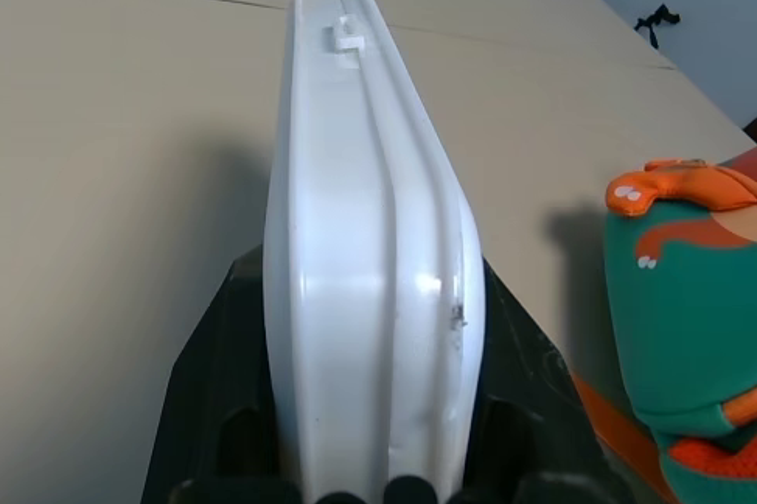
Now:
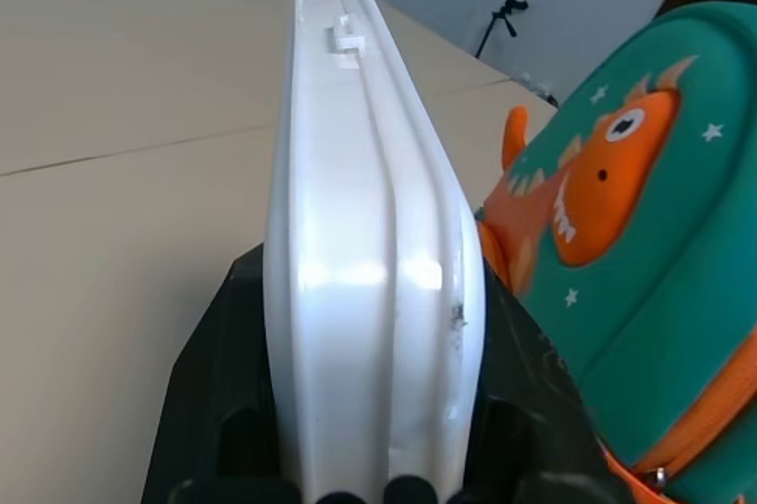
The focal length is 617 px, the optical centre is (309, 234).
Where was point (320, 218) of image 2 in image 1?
moved
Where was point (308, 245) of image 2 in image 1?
moved
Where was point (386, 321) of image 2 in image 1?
moved
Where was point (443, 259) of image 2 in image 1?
moved
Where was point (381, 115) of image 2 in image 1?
moved
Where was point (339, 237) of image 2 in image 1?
moved
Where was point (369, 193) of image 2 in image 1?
moved
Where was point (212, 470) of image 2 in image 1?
on the gripper
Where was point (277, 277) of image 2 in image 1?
moved
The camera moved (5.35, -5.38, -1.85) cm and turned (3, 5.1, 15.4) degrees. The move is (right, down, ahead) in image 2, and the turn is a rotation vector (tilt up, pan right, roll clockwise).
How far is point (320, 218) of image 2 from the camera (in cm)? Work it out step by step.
Match in image 1: it moved, so can't triangulate
Depth by eye ≈ 7.8 cm
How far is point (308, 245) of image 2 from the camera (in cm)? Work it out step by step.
Match in image 1: it moved, so can't triangulate
Depth by eye ≈ 7.6 cm
